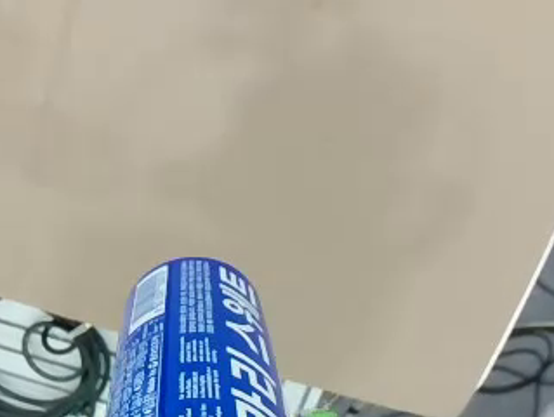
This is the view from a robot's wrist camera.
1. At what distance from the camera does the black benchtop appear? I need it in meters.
black benchtop not visible
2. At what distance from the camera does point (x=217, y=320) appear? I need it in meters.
0.169 m
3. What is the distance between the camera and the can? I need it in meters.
0.135 m
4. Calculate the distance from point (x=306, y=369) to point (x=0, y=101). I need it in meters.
0.300 m
